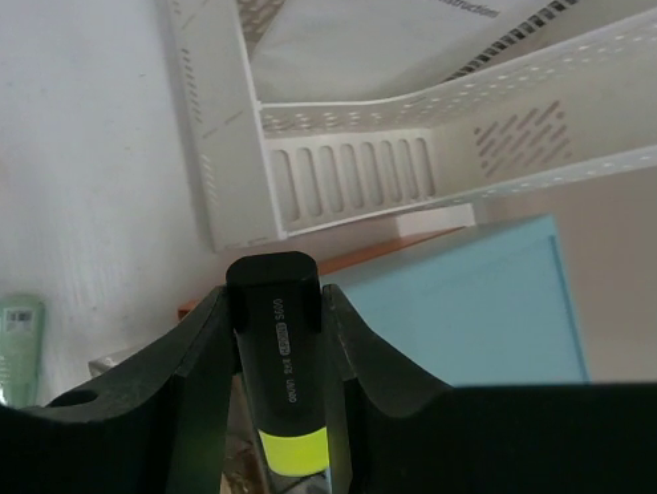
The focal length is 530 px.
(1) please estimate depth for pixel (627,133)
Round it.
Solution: 37 centimeters
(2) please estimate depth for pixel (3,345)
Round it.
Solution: 28 centimeters
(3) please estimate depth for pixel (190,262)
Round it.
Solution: 37 centimeters
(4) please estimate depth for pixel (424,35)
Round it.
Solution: 34 centimeters
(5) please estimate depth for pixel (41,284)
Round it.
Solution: 31 centimeters
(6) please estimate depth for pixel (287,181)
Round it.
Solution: 42 centimeters
